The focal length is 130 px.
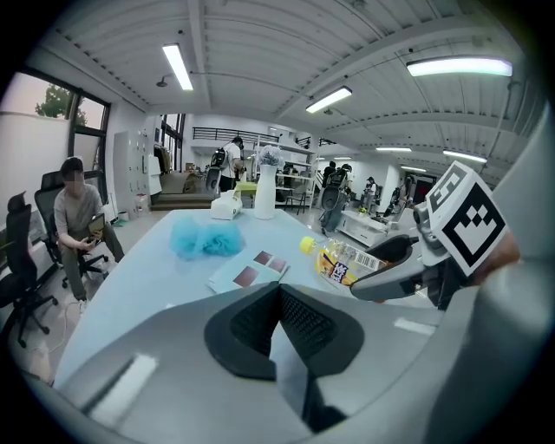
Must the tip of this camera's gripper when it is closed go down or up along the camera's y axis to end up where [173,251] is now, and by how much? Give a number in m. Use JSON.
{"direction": "down", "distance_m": 0.031}

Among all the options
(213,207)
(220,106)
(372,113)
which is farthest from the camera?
(220,106)

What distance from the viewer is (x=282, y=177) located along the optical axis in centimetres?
400.2

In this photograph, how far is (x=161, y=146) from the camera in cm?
314.9

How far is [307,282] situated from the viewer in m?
0.255

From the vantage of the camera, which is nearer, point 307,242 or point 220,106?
point 307,242

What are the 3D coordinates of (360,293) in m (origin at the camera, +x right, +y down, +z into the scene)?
(0.104, 0.092, 0.133)

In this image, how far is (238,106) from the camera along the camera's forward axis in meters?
3.025

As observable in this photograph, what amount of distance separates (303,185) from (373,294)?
393.2 cm

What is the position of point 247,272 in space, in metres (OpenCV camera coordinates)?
(-0.056, 0.107, 0.246)

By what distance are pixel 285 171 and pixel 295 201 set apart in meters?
1.011

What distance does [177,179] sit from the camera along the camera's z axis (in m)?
3.536

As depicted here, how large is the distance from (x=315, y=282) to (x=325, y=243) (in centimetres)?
11.4

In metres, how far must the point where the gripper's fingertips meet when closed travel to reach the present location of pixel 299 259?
0.234

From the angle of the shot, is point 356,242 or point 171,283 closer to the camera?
point 171,283

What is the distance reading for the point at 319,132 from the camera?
13.308 feet

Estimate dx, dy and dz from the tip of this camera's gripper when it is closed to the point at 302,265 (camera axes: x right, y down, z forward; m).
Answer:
(0.057, 0.061, 0.198)

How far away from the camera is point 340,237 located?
2.434 meters

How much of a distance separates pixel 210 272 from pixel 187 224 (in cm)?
15.6

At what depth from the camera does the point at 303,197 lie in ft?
11.574

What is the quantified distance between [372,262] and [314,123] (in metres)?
5.044

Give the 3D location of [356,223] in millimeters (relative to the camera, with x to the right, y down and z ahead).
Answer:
(1542, 80, 2266)

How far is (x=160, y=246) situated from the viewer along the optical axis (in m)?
0.288

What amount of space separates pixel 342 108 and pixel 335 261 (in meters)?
3.953

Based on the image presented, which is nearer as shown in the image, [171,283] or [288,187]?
[171,283]

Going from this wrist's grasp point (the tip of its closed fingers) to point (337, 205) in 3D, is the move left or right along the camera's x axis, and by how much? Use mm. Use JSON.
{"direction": "right", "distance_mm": 1211}

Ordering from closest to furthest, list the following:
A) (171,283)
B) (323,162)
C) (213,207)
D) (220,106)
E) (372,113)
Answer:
(171,283) < (213,207) < (372,113) < (220,106) < (323,162)
